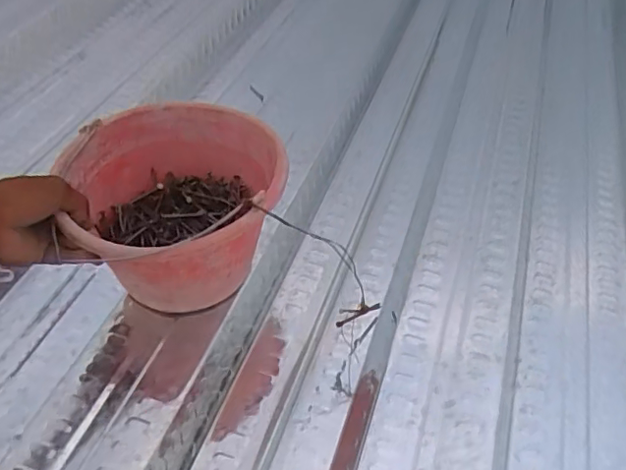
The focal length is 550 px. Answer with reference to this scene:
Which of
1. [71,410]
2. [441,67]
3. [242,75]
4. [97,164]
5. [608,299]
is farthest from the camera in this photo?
[441,67]

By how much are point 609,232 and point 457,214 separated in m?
0.251

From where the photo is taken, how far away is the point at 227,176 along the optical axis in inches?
27.69

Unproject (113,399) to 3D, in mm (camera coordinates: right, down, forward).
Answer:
(-207, 171, 579)

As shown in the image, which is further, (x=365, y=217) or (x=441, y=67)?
(x=441, y=67)

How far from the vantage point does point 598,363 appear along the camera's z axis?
0.694 meters

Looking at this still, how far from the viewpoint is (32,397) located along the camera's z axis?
628 millimetres

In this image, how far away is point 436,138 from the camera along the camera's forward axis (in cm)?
100.8

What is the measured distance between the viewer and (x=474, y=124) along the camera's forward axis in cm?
100.7

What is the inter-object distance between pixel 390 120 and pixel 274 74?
260 millimetres

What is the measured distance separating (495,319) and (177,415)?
0.379 meters

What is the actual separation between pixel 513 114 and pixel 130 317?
0.753 meters

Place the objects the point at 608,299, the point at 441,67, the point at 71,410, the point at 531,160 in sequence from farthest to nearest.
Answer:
the point at 441,67 > the point at 531,160 > the point at 608,299 > the point at 71,410

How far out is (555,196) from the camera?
903mm

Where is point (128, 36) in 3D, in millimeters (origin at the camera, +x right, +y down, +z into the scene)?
(-370, -396, 1123)

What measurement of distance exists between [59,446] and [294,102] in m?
0.831

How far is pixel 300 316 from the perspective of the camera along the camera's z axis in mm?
722

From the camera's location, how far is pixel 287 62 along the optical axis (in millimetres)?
1159

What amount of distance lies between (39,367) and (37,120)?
0.488 metres

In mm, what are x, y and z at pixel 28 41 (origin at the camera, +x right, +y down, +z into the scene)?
(-580, -393, 1147)

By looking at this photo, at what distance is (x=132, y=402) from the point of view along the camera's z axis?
1.899 ft

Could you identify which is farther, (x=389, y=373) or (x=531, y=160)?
(x=531, y=160)

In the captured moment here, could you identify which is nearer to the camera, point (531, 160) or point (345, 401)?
point (345, 401)
